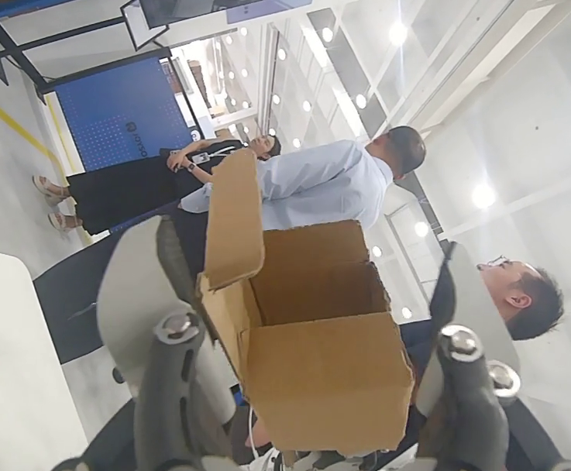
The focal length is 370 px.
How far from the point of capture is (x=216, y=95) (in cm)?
586.1

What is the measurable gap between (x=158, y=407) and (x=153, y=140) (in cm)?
354.1

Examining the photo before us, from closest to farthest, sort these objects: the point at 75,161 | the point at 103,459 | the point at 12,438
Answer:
the point at 103,459
the point at 12,438
the point at 75,161

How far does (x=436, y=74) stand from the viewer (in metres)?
4.678

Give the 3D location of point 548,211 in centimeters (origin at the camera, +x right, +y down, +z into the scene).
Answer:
(308.7, -29.6, 404.5)

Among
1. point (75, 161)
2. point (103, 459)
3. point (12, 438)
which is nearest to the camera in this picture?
point (103, 459)

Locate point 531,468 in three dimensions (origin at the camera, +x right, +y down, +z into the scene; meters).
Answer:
(0.047, 0.044, 0.063)

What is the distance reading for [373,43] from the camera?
500.7cm

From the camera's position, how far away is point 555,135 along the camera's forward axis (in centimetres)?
376.3

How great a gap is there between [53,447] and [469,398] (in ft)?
2.039

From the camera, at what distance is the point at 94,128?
3289 millimetres

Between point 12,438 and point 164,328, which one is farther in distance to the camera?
point 12,438

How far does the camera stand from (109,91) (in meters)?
3.335

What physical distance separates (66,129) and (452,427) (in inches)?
154.77

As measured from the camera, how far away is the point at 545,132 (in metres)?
3.872

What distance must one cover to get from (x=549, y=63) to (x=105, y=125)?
452.3 centimetres

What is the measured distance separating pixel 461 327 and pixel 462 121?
573.6 centimetres

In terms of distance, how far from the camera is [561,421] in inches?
167.36

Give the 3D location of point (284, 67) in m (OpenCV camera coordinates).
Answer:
(-0.011, -2.673, 5.988)

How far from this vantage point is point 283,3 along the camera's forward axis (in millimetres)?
3442

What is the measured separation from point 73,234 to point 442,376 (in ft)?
10.401
